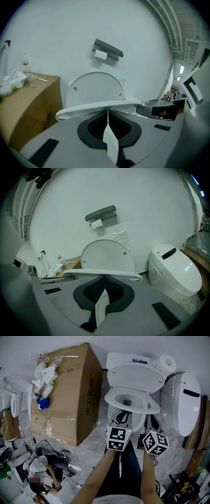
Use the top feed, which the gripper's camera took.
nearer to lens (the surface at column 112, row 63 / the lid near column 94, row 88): the lid near column 94, row 88
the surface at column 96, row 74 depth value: 25 centimetres
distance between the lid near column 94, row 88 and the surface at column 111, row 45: 45 centimetres
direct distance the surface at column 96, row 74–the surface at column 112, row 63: 36 centimetres
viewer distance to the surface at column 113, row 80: 29 centimetres
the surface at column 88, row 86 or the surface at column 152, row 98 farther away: the surface at column 152, row 98
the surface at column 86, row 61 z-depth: 45 centimetres
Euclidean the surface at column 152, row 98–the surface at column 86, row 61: 224 centimetres
